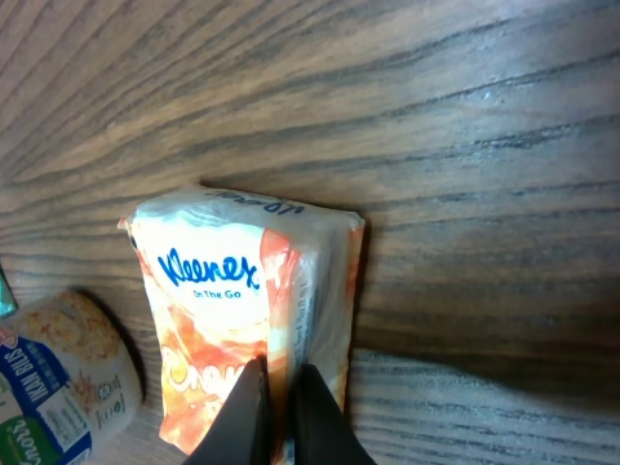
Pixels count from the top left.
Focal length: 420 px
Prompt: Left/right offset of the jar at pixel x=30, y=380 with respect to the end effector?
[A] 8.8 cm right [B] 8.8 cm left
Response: B

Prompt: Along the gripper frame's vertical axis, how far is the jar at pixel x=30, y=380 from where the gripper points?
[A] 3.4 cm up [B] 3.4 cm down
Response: B

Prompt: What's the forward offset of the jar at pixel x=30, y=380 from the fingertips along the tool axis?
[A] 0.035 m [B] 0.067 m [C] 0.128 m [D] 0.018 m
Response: A

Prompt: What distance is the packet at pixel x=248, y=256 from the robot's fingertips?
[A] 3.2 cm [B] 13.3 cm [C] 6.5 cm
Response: A

